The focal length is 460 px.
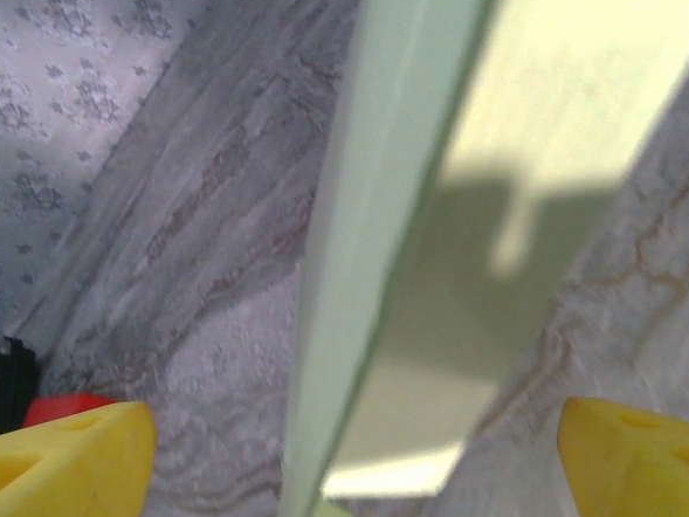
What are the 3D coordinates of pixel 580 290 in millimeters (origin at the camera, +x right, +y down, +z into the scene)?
(80, 11, 154)

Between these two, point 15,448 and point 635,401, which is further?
point 635,401

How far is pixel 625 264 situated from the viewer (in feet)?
0.489

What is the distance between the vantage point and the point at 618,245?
15.3 cm

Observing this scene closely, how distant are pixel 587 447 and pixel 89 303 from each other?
1.241ft

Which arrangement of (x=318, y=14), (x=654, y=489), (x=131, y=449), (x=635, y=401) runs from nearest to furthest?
(x=654, y=489) < (x=131, y=449) < (x=635, y=401) < (x=318, y=14)

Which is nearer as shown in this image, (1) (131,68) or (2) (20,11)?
(2) (20,11)

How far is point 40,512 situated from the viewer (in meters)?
0.063

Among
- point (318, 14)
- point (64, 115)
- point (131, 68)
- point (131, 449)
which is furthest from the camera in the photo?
point (131, 68)

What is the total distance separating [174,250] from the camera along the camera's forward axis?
0.323 meters

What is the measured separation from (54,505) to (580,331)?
5.71 inches

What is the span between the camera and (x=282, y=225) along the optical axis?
26.5cm

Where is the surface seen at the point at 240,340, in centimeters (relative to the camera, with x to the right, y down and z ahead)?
(-5.5, 4.3, 24.2)

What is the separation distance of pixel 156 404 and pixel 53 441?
203 millimetres

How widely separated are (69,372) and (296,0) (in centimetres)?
35.0

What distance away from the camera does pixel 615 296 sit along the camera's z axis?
0.147m

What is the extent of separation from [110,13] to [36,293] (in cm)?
30.4

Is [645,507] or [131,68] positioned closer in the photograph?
[645,507]

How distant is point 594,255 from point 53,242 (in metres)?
0.529

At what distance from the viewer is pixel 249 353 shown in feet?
0.768

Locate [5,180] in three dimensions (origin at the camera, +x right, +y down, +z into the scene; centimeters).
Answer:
(-34.0, -7.8, 45.6)

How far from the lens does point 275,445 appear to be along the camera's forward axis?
20.0cm

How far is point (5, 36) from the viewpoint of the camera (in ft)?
1.419
